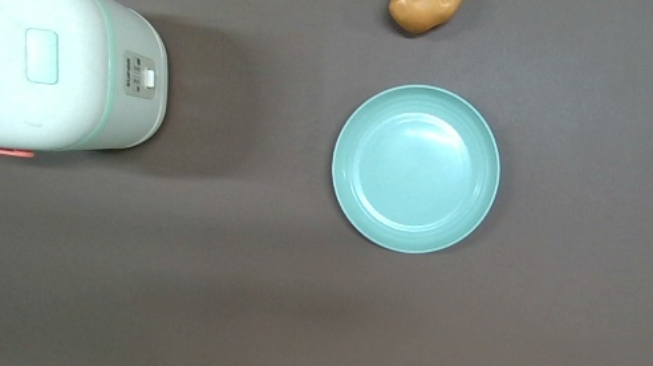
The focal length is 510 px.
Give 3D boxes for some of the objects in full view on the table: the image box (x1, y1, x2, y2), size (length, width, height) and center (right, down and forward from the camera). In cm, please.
turquoise plate: [332, 85, 500, 253], [19.3, 19.3, 1.9], [10.9, -1.5, 61.4] cm

